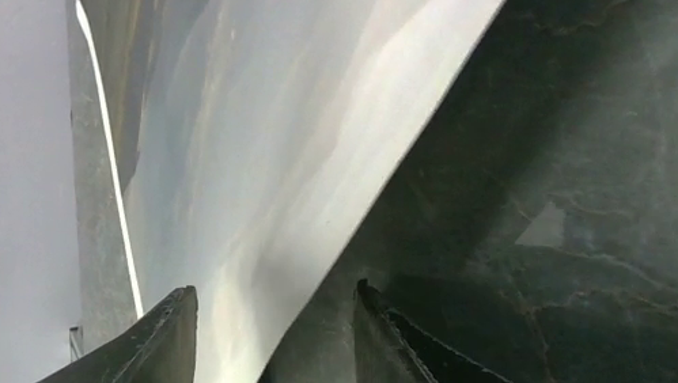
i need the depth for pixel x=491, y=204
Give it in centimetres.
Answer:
12.1 centimeters
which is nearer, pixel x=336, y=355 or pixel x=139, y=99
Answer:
Pixel x=336, y=355
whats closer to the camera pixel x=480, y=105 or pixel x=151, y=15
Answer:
Pixel x=480, y=105
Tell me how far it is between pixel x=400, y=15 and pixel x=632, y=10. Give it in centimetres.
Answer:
5.2 centimeters
